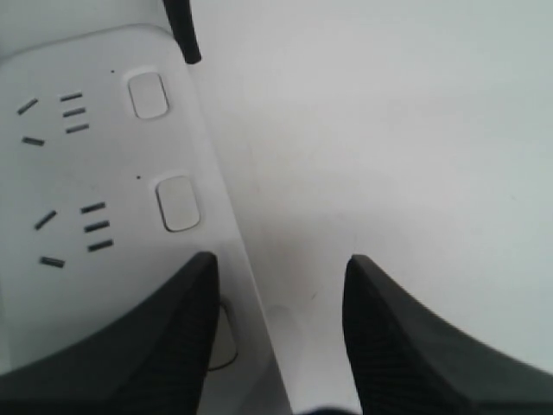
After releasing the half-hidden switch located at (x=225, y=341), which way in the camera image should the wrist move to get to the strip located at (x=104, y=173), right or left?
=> Left
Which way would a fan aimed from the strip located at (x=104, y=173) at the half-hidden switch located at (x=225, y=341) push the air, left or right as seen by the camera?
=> Right
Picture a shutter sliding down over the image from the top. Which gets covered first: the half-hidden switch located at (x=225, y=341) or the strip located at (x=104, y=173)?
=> The strip
